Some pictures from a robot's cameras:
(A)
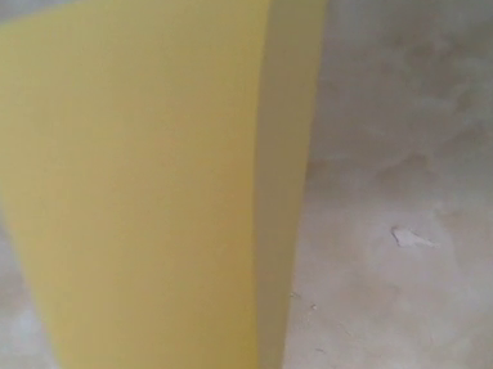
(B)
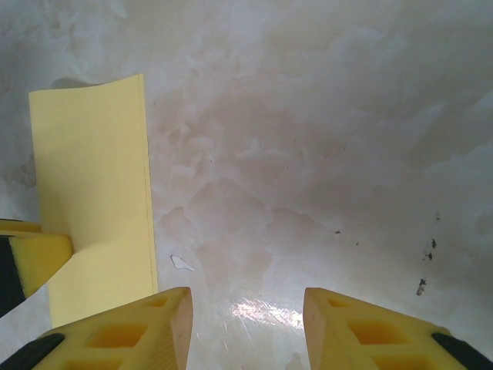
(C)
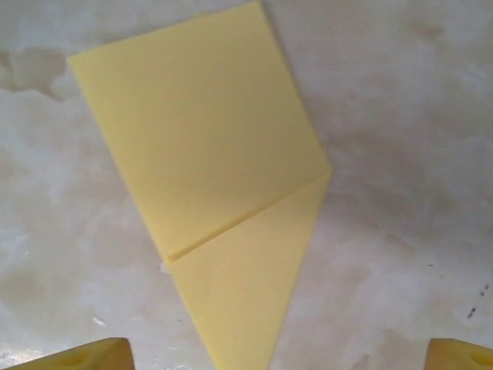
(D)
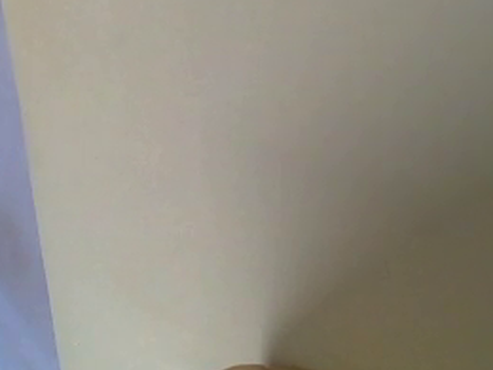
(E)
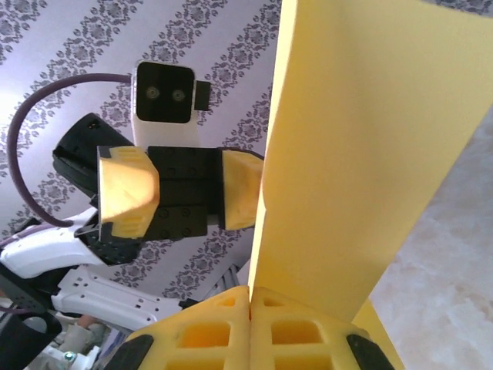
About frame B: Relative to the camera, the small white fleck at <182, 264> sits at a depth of 16cm.
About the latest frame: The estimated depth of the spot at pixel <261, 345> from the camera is 6cm.
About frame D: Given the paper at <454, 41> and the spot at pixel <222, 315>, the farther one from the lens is the spot at pixel <222, 315>.
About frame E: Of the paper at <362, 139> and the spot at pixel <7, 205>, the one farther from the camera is the spot at pixel <7, 205>.
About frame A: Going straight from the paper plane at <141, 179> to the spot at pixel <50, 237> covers 5cm.
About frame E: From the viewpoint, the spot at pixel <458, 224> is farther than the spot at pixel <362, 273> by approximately 29cm.
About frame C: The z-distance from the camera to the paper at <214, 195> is 22cm.
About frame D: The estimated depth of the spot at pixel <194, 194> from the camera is 9cm.
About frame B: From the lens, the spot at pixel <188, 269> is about 16cm away.
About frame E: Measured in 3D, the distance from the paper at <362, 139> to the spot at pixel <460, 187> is 44cm.
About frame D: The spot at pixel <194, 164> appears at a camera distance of 9cm.
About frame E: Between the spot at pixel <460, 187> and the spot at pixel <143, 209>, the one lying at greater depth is the spot at pixel <460, 187>.
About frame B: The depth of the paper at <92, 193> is 20cm.
